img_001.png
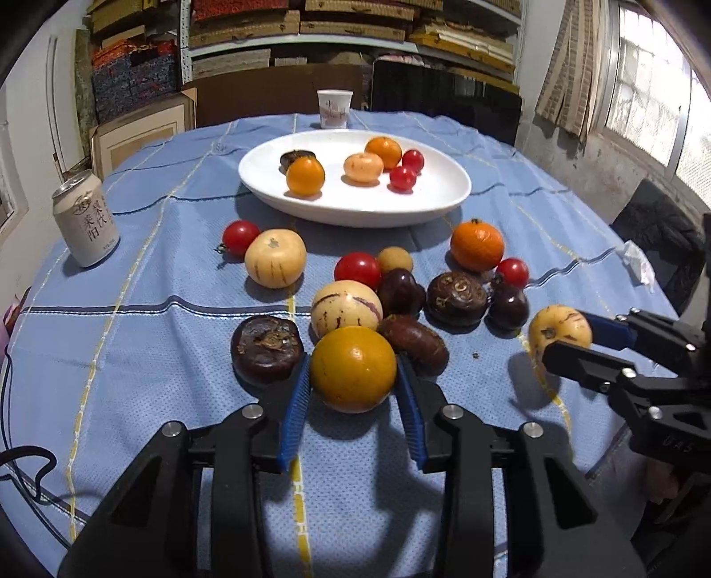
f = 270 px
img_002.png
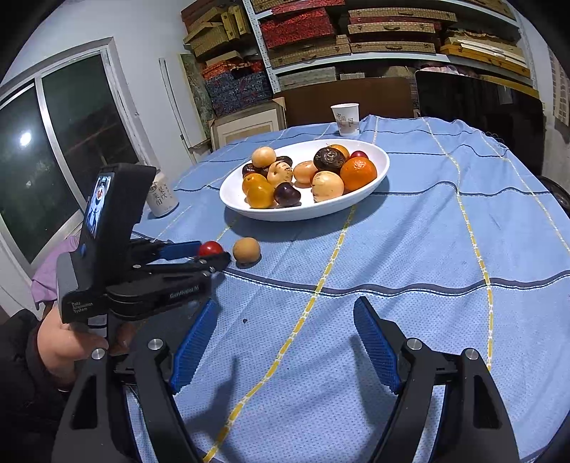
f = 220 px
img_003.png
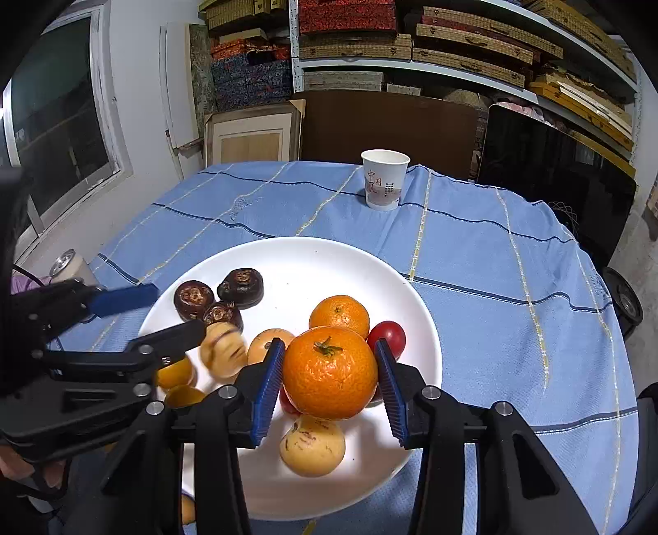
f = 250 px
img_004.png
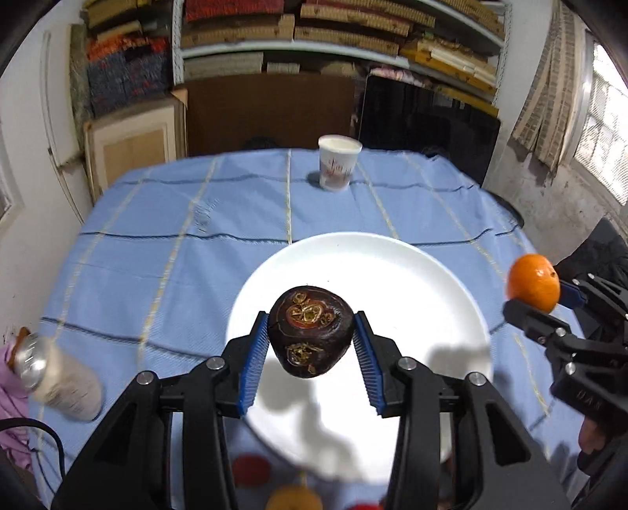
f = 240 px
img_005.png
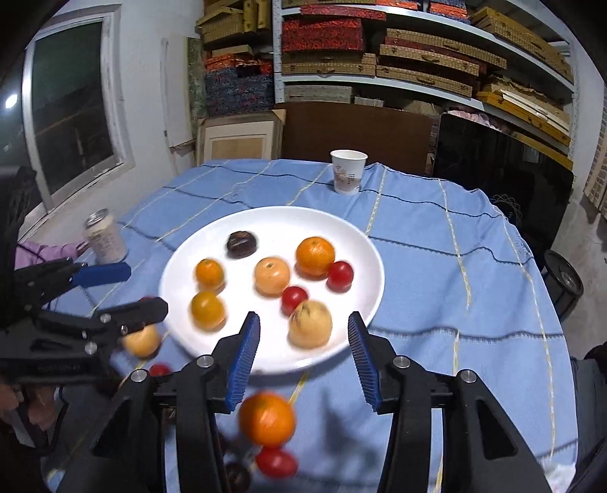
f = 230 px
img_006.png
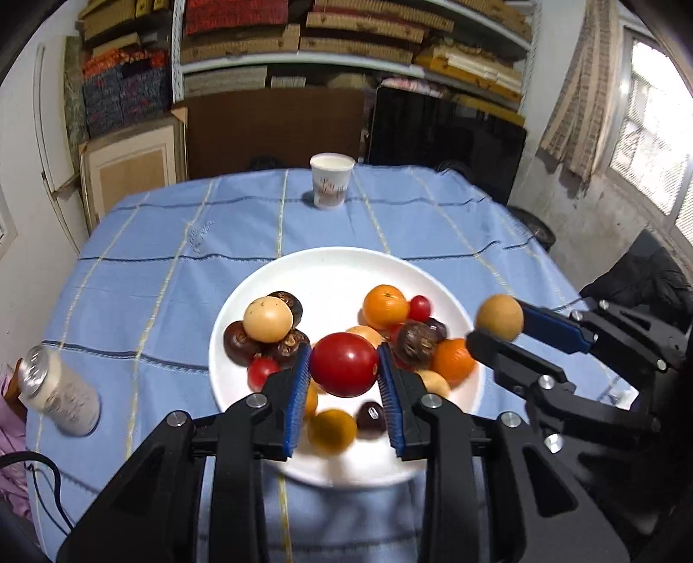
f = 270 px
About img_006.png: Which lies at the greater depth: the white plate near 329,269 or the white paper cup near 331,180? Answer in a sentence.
The white paper cup is more distant.
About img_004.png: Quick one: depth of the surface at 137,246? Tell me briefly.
About 0.281 m.
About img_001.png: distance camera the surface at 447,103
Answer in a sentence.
The camera is 1.133 m from the surface at 447,103.
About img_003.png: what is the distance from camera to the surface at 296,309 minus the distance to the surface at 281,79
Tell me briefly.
Just about -0.789 m.
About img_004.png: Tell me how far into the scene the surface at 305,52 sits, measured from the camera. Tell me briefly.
Looks like 0.873 m.
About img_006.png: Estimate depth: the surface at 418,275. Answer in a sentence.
I'd say 0.303 m.
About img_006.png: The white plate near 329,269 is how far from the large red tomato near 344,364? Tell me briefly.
Looks like 0.217 m.
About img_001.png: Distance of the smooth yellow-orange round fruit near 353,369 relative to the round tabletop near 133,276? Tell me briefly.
Around 0.212 m.
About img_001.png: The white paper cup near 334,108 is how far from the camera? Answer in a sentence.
It's roughly 0.449 m from the lens.
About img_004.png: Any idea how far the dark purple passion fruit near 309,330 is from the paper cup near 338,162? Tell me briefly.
Roughly 0.323 m in a straight line.
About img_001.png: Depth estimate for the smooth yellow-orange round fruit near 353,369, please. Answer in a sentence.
I'd estimate 0.100 m.
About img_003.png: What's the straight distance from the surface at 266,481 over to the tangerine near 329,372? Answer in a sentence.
They're about 0.114 m apart.
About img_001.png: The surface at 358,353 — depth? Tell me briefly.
0.102 m, roughly.
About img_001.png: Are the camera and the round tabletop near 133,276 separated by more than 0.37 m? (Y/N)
N
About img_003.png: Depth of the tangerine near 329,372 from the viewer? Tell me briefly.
Looks like 0.093 m.
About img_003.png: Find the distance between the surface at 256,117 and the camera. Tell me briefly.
1.080 m from the camera.
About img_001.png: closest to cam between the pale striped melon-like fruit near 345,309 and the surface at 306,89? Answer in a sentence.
The pale striped melon-like fruit near 345,309 is closest.
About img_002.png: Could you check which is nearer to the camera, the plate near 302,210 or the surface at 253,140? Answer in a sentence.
That's the plate near 302,210.
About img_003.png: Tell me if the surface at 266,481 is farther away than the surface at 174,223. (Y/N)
N
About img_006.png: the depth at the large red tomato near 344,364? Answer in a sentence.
That's 0.103 m.
